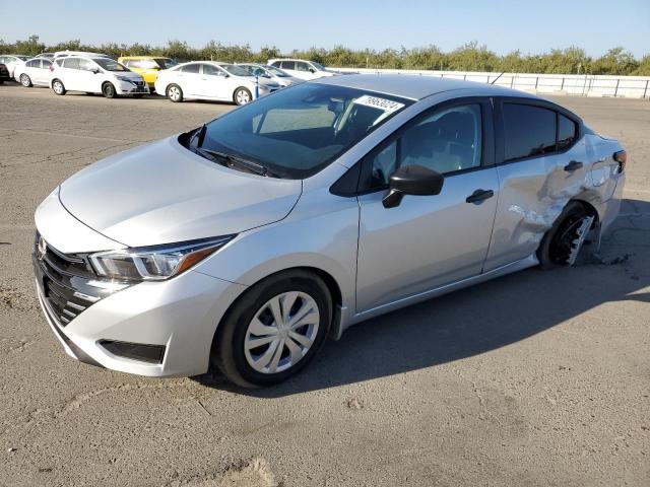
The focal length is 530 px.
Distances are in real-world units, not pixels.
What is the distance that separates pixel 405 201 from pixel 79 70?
2068cm

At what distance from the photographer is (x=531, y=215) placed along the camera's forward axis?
160 inches

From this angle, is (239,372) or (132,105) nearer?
(239,372)

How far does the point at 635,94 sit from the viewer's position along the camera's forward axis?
3206 centimetres

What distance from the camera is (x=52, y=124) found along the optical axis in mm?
12453

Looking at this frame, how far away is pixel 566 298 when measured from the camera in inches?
167

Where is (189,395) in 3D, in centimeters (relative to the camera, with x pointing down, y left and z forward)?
(82, 73, 287)

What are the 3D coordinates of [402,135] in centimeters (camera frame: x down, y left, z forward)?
(-66, -47, 324)

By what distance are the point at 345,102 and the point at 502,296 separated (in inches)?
77.8

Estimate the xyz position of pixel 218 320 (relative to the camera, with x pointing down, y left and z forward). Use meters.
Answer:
(0.38, 0.52, 2.59)

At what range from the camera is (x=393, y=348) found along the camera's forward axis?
3416 millimetres

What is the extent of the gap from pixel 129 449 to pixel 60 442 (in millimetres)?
331

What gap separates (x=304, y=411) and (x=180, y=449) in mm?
652

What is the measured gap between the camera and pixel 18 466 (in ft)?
7.63

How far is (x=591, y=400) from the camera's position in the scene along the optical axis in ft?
9.88

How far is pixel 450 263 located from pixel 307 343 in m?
1.19

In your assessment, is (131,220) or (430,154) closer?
(131,220)

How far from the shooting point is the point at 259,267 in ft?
8.53

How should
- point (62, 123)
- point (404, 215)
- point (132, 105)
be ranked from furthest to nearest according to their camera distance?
1. point (132, 105)
2. point (62, 123)
3. point (404, 215)

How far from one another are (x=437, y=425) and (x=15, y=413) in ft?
6.98

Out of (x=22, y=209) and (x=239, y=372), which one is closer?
(x=239, y=372)

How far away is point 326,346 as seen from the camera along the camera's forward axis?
3.41 metres

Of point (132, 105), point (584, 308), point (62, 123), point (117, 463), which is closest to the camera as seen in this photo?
point (117, 463)
